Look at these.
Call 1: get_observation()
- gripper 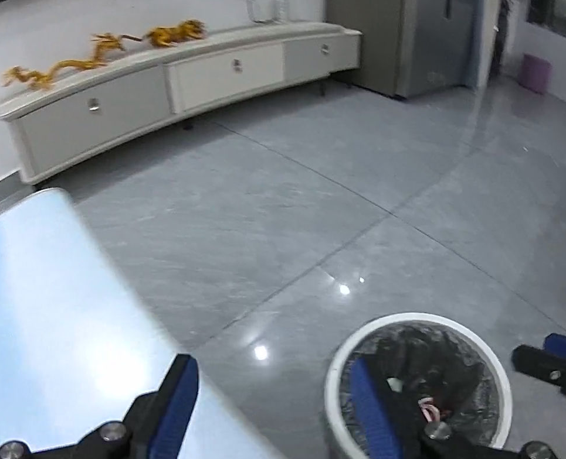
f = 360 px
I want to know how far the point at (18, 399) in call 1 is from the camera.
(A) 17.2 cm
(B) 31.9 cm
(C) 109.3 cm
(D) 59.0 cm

(A) 17.2 cm

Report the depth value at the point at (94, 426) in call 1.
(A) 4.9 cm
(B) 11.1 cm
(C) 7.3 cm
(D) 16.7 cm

(D) 16.7 cm

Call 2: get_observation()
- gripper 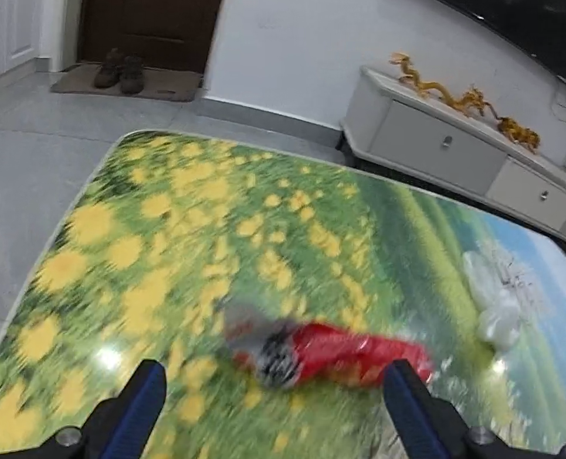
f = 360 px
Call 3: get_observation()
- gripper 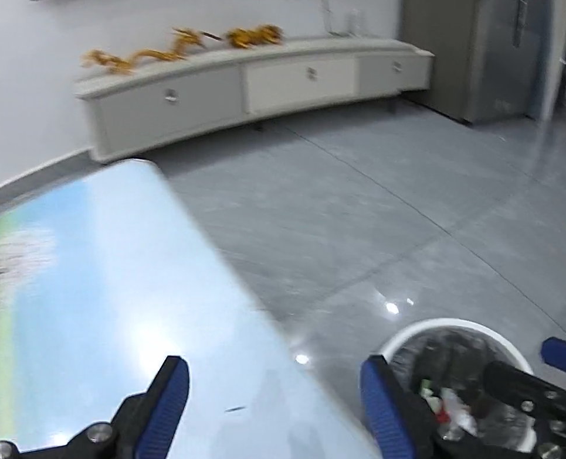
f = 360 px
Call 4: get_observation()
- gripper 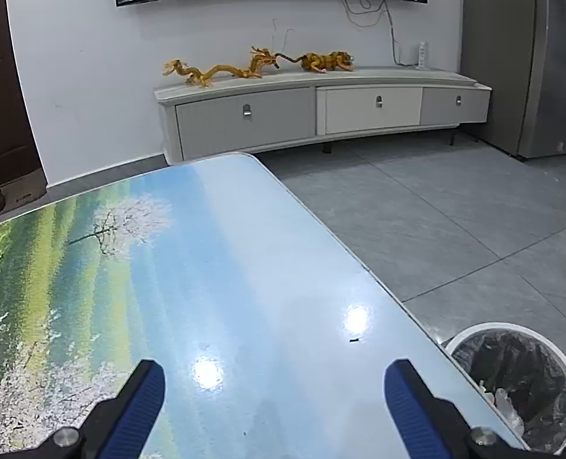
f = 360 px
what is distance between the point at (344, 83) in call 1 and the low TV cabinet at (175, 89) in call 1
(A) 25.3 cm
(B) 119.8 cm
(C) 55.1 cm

(B) 119.8 cm

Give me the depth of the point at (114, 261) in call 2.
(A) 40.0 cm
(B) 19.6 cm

(B) 19.6 cm

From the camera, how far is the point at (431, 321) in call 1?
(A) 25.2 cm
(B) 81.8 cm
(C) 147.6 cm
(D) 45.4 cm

(D) 45.4 cm

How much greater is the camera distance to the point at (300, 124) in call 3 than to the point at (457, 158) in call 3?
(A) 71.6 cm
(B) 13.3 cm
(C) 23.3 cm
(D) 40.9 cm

(C) 23.3 cm

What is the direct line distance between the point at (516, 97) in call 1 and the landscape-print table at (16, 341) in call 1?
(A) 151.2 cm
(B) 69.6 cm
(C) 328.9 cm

(C) 328.9 cm

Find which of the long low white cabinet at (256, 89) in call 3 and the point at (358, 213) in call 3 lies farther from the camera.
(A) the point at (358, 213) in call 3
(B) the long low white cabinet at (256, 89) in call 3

(B) the long low white cabinet at (256, 89) in call 3

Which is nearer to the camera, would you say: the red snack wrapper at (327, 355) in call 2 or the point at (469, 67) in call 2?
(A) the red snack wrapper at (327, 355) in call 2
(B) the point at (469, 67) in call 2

(A) the red snack wrapper at (327, 355) in call 2

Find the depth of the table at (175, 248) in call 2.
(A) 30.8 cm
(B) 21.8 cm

(B) 21.8 cm

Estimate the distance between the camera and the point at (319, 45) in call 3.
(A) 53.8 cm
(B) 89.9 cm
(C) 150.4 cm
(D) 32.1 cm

(C) 150.4 cm

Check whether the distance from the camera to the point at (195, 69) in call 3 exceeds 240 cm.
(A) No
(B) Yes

(A) No

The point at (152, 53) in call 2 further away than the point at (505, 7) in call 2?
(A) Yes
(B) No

(A) Yes

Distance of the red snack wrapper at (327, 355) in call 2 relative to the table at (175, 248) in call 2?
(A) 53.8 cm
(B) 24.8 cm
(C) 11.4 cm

(C) 11.4 cm

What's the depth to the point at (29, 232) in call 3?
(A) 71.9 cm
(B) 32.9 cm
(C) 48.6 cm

(B) 32.9 cm

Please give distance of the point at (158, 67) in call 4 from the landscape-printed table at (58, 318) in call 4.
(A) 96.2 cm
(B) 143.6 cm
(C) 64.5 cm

(B) 143.6 cm

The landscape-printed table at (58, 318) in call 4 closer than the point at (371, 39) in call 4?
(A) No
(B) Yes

(B) Yes

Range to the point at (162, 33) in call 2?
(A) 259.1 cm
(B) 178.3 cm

(B) 178.3 cm

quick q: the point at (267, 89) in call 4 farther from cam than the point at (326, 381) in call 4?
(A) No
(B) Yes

(B) Yes

